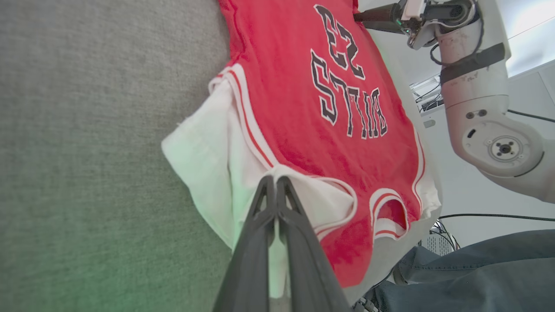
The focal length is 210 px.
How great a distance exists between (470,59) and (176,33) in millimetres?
333

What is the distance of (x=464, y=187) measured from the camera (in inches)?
46.33

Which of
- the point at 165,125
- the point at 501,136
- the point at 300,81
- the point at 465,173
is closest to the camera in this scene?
the point at 165,125

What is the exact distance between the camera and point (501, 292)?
17.12 inches

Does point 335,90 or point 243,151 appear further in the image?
point 335,90

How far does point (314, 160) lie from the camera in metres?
0.162

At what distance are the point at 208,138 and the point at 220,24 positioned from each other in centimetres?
8.5

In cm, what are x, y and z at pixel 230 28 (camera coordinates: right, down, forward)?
(-3.2, -8.0, 14.4)

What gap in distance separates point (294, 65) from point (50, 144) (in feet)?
0.499

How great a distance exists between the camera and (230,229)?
11.4cm

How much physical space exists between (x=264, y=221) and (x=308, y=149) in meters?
0.094

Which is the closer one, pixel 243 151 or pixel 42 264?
pixel 42 264

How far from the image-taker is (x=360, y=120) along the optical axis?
245mm

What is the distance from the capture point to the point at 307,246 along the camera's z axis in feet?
0.208

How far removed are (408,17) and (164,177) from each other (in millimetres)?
329

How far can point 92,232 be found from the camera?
0.082m

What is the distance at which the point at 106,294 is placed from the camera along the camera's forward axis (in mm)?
82

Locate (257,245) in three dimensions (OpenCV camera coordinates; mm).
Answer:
(-6, 30, 66)

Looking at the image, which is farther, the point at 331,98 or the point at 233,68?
the point at 331,98

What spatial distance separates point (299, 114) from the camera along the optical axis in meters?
0.162

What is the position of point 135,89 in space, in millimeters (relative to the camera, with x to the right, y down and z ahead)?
(-67, -28, 100)

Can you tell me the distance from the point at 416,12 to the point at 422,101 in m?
1.626

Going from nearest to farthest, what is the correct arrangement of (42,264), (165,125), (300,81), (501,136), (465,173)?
(42,264), (165,125), (300,81), (501,136), (465,173)
